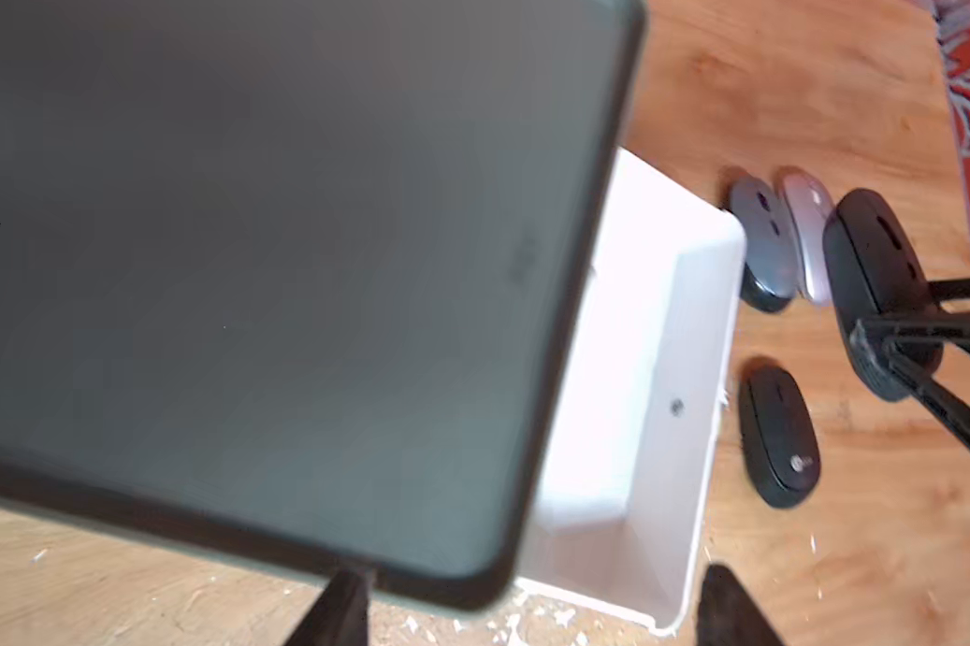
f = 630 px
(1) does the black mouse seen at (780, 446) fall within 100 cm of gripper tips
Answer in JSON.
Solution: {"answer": true}
